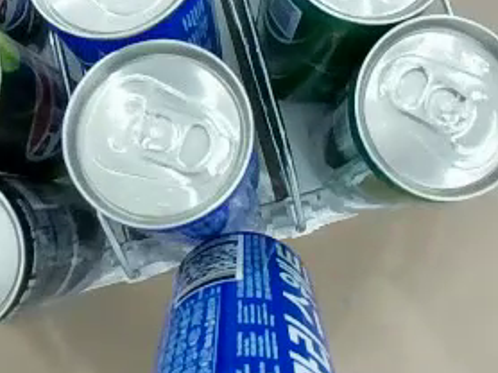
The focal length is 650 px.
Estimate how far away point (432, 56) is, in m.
0.172
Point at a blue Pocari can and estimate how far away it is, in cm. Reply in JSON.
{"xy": [158, 142], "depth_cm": 17.0}
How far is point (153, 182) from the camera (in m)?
0.171
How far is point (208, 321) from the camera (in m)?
0.152
